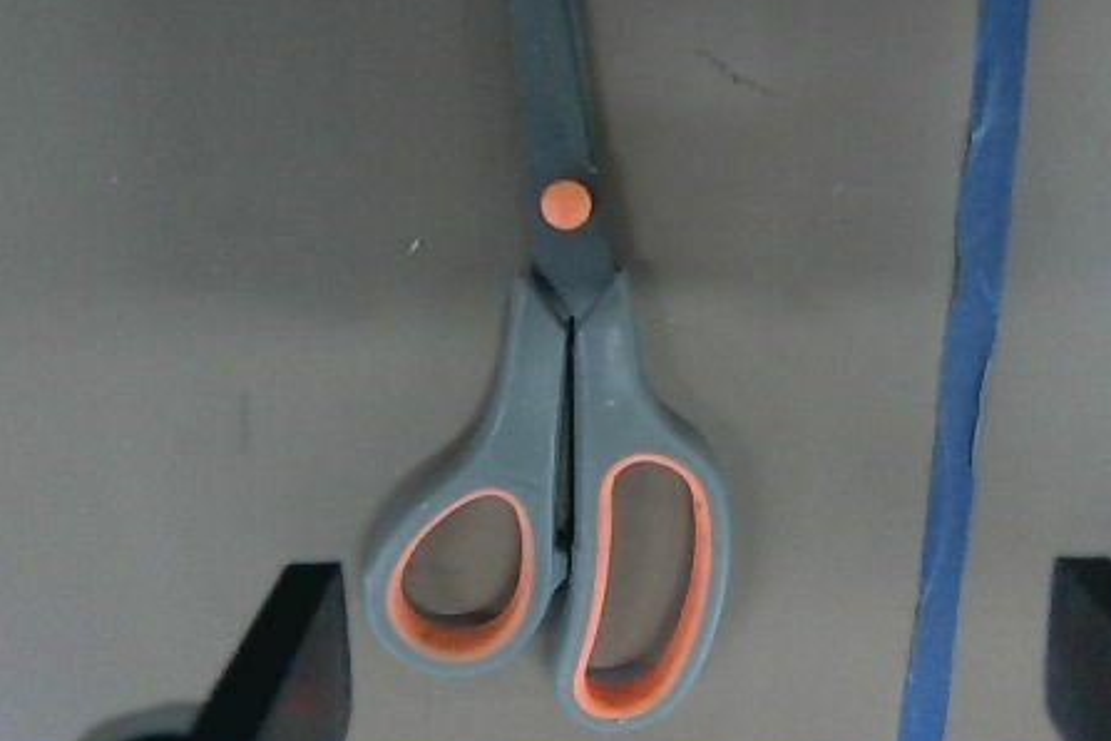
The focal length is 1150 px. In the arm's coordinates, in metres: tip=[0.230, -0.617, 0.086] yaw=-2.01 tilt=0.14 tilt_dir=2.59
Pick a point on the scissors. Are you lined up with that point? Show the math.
Scissors: at (575, 404)
Going straight down, the gripper lands at: (667, 445)
Gap right in the picture ≈ -0.019 m
Gap up in the picture ≈ 0.009 m
Picture right, in the arm's axes = (cos(yaw), sin(yaw)) = (cos(-2.01), sin(-2.01)) = (-0.425, -0.905)
Picture up, in the arm's axes = (-sin(yaw), cos(yaw)) = (0.905, -0.425)
Move = gap right × picture right + gap up × picture up = -0.019 × (-0.425, -0.905) + 0.009 × (0.905, -0.425) = (0.016, 0.013) m
New position = tip + move = (0.230, -0.617) + (0.016, 0.013) = (0.246, -0.604) m
Length of the move = √(0.016² + 0.013²) = 0.021 m
Lined up (within 0.02 m)? 0.021 ≥ 0.02, so no
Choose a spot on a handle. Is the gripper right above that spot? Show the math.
Handle: at (508, 456)
Going straight down, the gripper lands at: (667, 445)
Gap right in the picture ≈ -0.033 m
Gap up in the picture ≈ -0.002 m
Picture right, in the arm's axes = (cos(yaw), sin(yaw)) = (cos(-2.01), sin(-2.01)) = (-0.425, -0.905)
Picture up, in the arm's axes = (-sin(yaw), cos(yaw)) = (0.905, -0.425)
Move = gap right × picture right + gap up × picture up = -0.033 × (-0.425, -0.905) + (-0.002) × (0.905, -0.425) = (0.012, 0.031) m
New position = tip + move = (0.230, -0.617) + (0.012, 0.031) = (0.242, -0.586) m
Length of the move = √(0.012² + 0.031²) = 0.033 m
Lined up (within 0.02 m)? 0.033 ≥ 0.02, so no
